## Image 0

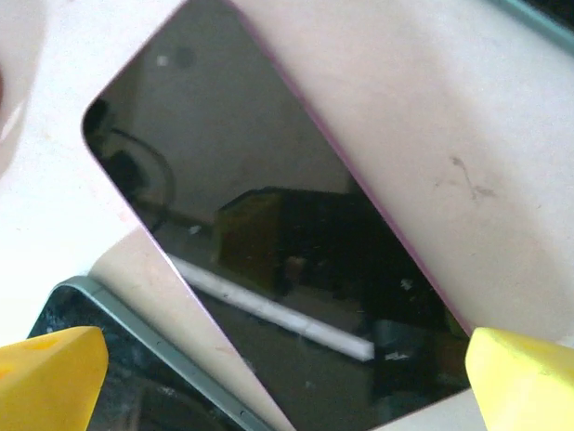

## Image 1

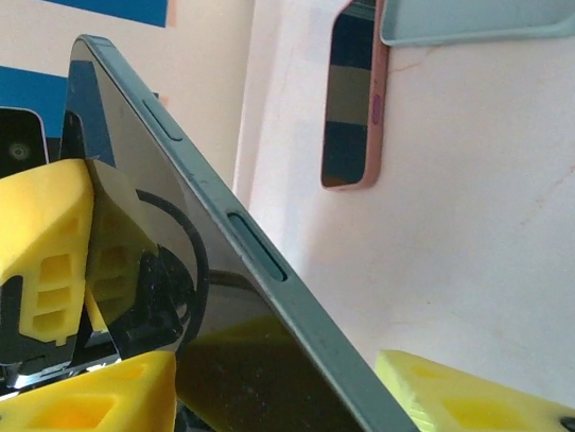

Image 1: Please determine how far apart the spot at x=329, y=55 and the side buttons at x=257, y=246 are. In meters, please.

Close to 0.320 metres.

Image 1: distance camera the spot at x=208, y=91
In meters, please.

0.731 metres.

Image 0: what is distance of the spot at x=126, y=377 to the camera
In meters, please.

Roughly 0.141 metres from the viewpoint.

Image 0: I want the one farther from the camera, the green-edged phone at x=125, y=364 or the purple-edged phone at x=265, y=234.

It would be the green-edged phone.

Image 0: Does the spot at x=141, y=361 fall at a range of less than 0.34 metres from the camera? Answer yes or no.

Yes

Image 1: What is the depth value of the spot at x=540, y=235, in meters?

Estimated at 0.176 metres.

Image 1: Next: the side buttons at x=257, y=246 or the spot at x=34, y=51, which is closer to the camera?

It's the side buttons at x=257, y=246.

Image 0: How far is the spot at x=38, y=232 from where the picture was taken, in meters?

Roughly 0.152 metres.

